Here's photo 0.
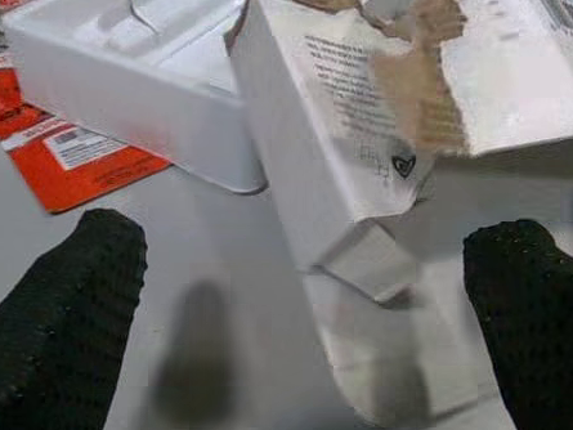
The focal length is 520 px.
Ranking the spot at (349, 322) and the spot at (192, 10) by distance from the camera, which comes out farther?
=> spot at (192, 10)
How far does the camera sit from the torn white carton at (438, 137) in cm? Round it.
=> 9
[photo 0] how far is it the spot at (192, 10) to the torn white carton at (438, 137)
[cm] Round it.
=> 17
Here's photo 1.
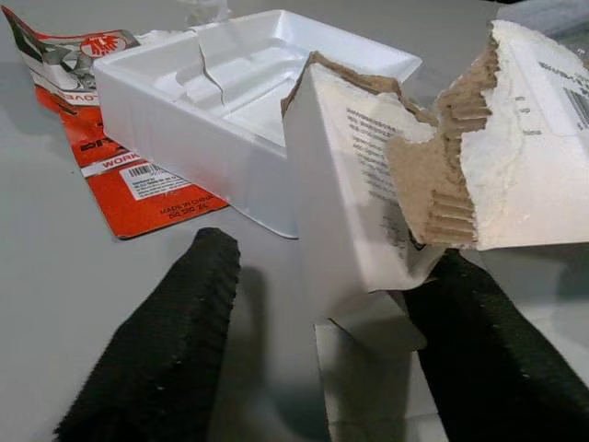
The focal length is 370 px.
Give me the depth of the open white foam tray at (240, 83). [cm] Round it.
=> 19
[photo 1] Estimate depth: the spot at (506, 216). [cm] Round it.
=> 6
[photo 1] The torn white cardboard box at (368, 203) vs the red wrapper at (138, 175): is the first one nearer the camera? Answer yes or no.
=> Yes
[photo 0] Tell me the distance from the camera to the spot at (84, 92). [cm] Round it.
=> 16
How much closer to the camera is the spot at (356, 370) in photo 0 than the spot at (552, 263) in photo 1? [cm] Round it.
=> 2
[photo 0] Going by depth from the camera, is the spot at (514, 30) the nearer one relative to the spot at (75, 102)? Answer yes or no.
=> Yes
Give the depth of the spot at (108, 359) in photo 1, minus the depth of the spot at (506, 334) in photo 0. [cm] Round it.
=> -3
